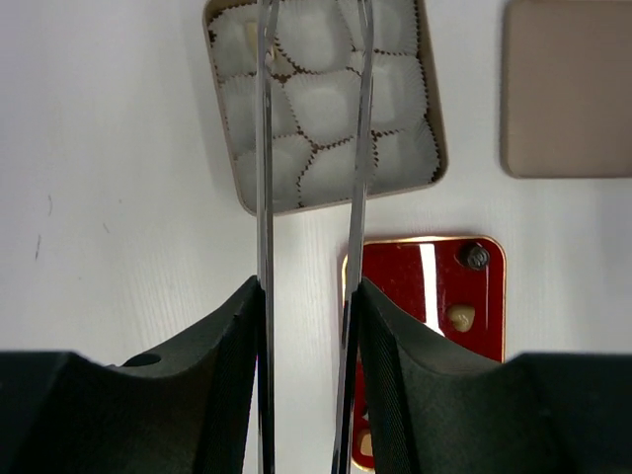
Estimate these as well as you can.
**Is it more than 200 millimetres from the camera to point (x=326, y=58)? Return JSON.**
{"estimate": true}

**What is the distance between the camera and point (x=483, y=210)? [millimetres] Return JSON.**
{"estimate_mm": 404}

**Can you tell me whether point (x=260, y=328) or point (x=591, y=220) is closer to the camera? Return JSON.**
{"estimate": "point (x=260, y=328)"}

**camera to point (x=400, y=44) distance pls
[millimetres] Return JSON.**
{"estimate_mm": 344}

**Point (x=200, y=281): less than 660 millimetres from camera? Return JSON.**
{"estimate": true}

